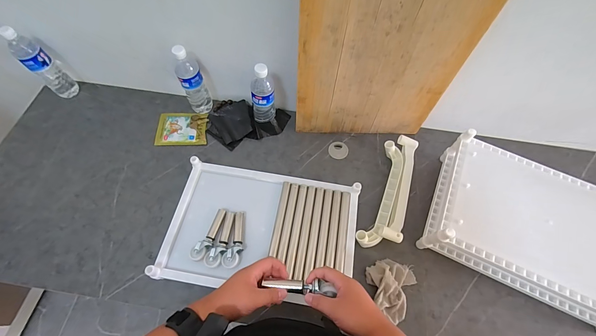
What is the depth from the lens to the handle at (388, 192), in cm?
72.9
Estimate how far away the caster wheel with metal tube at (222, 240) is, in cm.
65.5
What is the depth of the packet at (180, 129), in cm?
83.8
